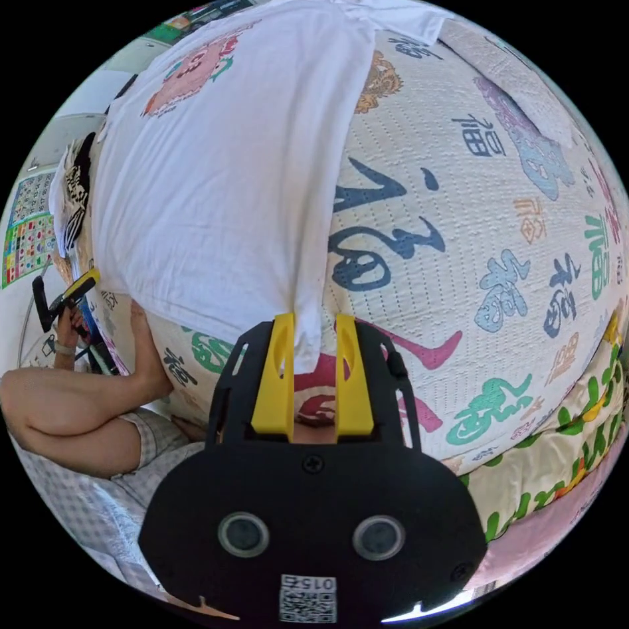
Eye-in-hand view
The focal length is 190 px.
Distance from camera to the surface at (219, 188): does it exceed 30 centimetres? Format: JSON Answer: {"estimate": false}
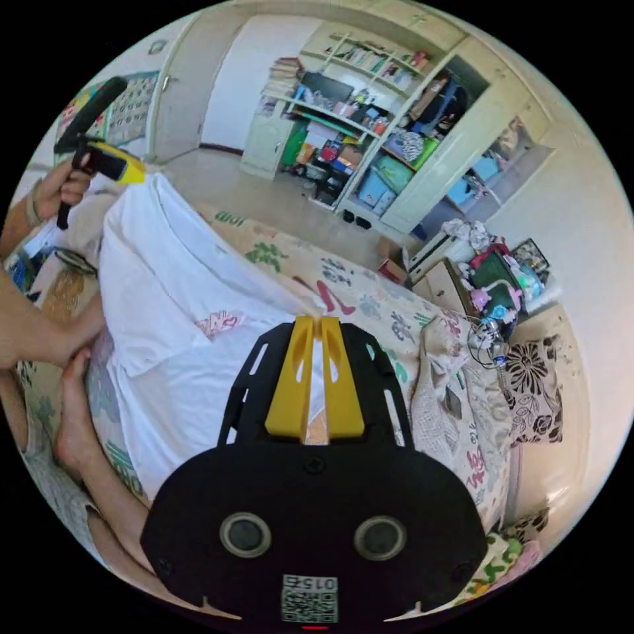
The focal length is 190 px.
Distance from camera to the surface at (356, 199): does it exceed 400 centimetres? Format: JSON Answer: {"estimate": false}
